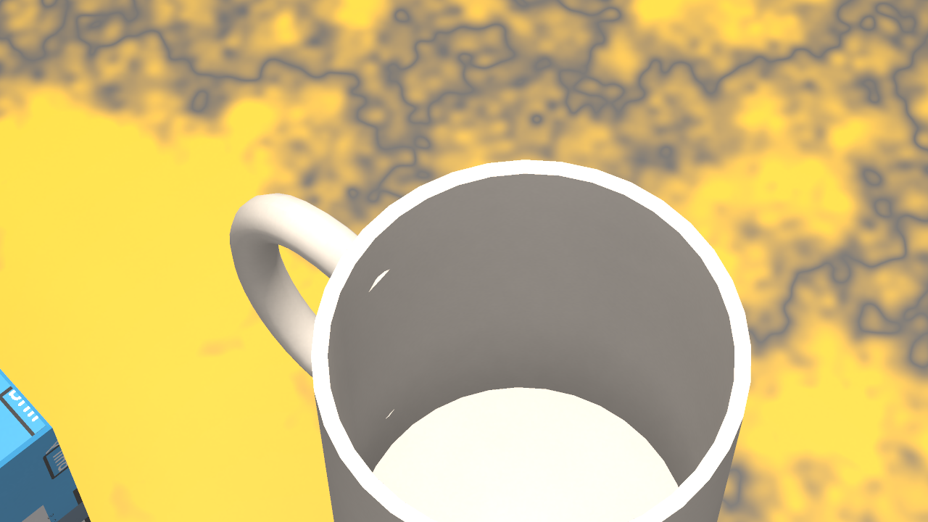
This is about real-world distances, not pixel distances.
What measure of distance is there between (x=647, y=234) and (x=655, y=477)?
9.0cm

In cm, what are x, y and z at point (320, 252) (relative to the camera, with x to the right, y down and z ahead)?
(-2.7, -0.2, 45.4)

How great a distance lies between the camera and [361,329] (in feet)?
1.514

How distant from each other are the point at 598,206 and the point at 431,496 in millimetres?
99

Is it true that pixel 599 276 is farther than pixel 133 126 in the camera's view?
No

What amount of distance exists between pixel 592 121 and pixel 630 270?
0.108 m

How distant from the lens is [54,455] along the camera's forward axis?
0.467 metres

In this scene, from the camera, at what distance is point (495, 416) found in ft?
1.738

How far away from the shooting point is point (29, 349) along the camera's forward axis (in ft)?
1.780

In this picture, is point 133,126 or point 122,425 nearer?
point 122,425

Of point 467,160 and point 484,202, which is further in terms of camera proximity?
point 467,160

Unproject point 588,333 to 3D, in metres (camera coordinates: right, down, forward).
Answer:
(0.026, 0.015, 0.501)

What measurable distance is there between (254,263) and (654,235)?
0.087 metres

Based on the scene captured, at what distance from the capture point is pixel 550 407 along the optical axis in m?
0.531

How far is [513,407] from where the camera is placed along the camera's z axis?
53.1 centimetres

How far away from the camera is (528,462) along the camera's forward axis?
0.525m

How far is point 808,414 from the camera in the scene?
53.4cm
